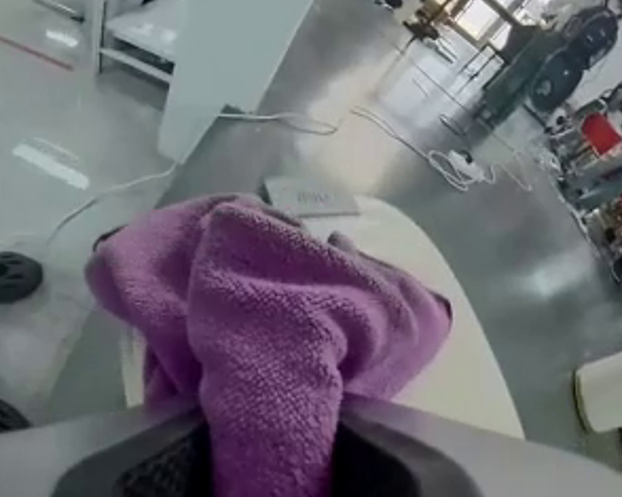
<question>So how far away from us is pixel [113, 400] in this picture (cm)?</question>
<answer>37.2</answer>
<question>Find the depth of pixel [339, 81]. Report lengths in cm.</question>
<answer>132.3</answer>
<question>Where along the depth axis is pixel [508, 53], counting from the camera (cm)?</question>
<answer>227.4</answer>
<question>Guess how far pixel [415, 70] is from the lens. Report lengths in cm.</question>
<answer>210.6</answer>
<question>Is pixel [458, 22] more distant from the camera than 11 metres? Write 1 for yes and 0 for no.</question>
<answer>0</answer>
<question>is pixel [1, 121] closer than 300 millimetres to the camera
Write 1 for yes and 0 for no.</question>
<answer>0</answer>
